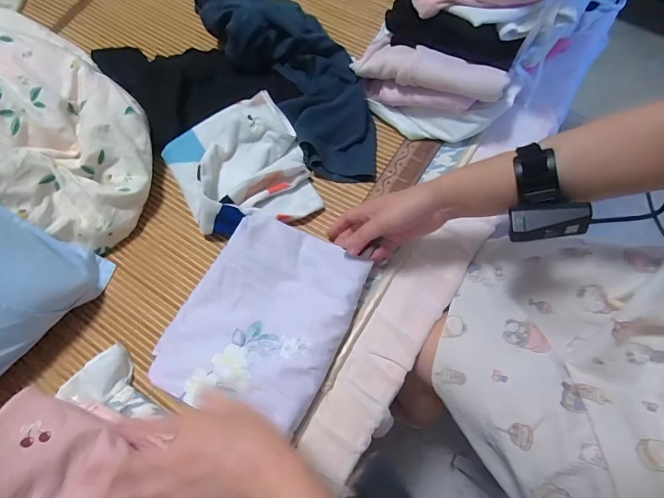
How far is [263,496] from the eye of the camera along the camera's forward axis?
28.9 centimetres

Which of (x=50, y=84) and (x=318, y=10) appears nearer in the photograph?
(x=50, y=84)

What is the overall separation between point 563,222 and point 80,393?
1.904ft

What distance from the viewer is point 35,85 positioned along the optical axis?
1.683ft

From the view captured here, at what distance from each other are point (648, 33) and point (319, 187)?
1.35 meters

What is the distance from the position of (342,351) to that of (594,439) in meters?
0.28

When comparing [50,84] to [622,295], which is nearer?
[622,295]

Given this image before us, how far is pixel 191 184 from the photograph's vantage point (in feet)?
1.88

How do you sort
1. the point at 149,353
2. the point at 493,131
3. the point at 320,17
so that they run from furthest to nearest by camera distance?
the point at 320,17, the point at 493,131, the point at 149,353

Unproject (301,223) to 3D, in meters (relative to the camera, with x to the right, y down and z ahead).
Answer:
(-0.046, -0.039, 0.567)

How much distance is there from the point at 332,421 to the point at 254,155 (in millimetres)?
388

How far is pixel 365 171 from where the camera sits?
0.59 meters

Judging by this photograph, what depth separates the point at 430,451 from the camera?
0.90 meters

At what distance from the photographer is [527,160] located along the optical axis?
1.279 ft

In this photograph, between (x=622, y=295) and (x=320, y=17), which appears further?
(x=320, y=17)

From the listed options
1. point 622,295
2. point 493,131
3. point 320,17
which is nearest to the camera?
point 622,295

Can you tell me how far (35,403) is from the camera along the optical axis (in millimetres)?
371

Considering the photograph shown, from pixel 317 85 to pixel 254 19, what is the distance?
146 millimetres

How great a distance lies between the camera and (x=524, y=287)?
1.626ft

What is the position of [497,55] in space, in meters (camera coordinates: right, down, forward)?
(0.226, -0.266, 0.532)

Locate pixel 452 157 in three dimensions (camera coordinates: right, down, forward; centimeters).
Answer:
(18.2, -13.8, 58.3)

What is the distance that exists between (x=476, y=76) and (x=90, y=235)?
584 mm

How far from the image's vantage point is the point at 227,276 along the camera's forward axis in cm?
50.5
